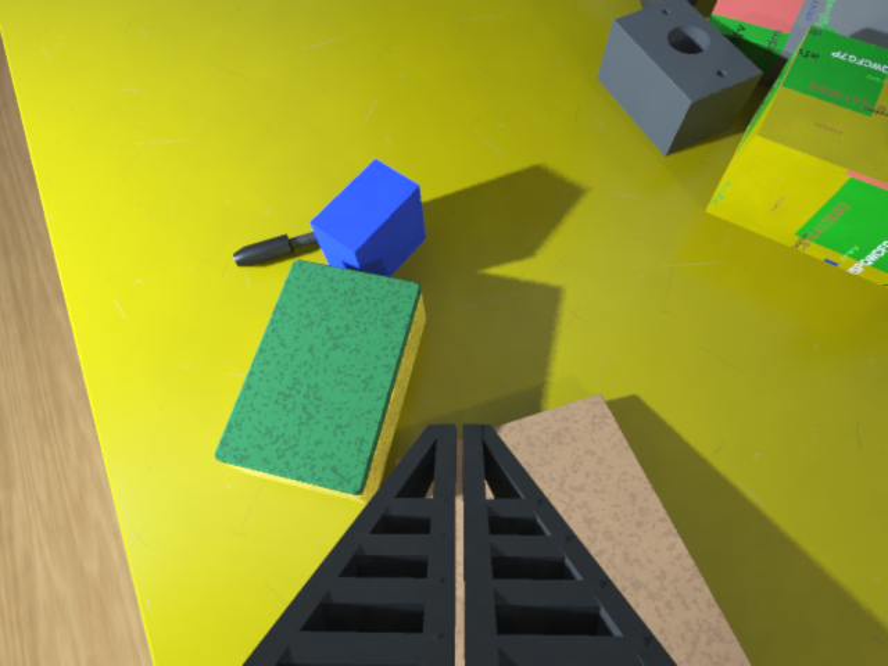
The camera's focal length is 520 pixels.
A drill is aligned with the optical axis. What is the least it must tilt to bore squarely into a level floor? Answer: around 24 deg
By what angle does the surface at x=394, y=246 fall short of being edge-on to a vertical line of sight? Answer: around 0 deg
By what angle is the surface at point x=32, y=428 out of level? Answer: around 0 deg
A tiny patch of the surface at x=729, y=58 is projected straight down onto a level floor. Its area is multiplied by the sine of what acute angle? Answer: around 90 deg
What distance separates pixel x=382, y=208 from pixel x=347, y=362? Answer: around 8.0 cm
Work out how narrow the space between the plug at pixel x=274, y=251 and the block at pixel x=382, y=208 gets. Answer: around 1.0 cm
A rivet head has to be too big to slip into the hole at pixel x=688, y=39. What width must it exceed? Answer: around 2.5 cm
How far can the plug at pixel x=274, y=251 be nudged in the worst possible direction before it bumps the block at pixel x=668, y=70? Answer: around 20.3 cm
